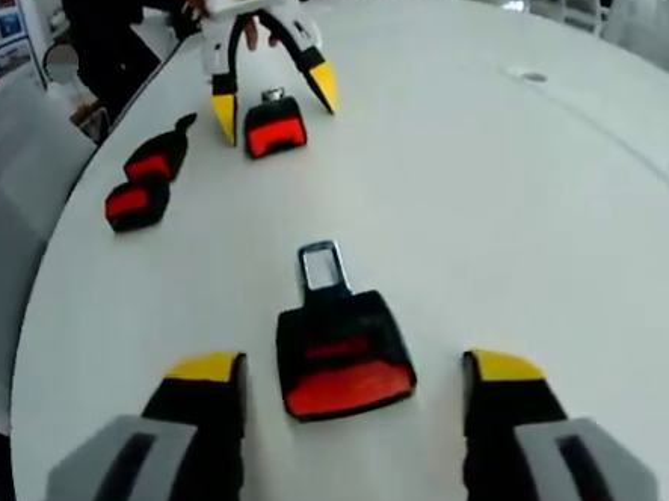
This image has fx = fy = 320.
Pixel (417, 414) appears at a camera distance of 4.5 in.
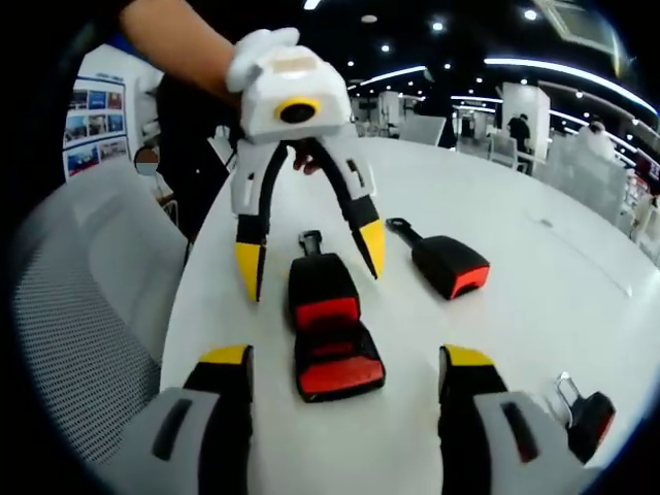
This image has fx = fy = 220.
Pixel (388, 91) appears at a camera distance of 191.5 in.
